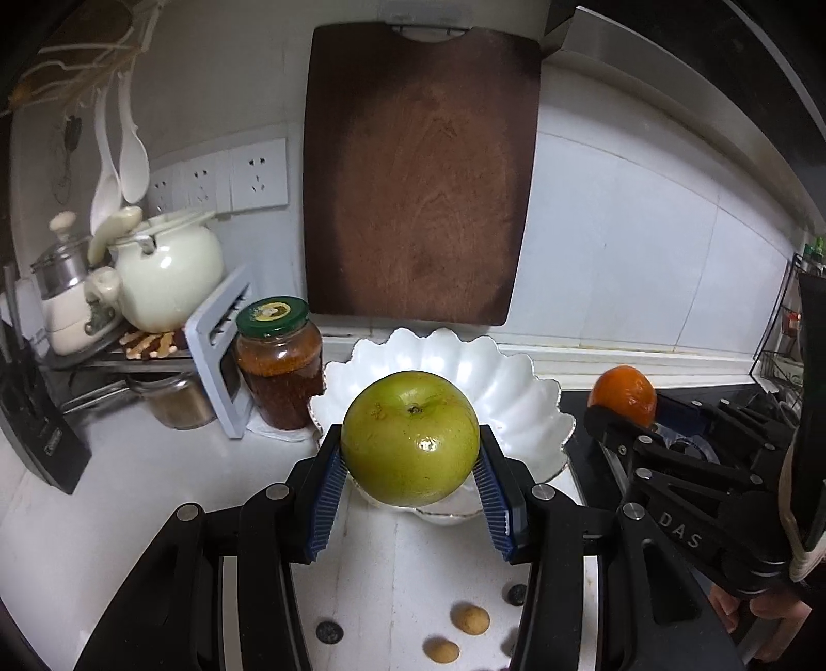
The green apple: how wide?
(A) 1.3 cm
(B) 2.4 cm
(C) 4.4 cm
Answer:
C
Which is closer to where the photo was taken from, the green apple or the teapot?
(A) the teapot
(B) the green apple
Answer:
B
Is the cutting board or is the white scalloped bowl the farther one from the camera?
(A) the cutting board
(B) the white scalloped bowl
Answer:
B
Give me the range from the camera to the jar.
(A) 30.3 cm
(B) 65.5 cm
Answer:
A
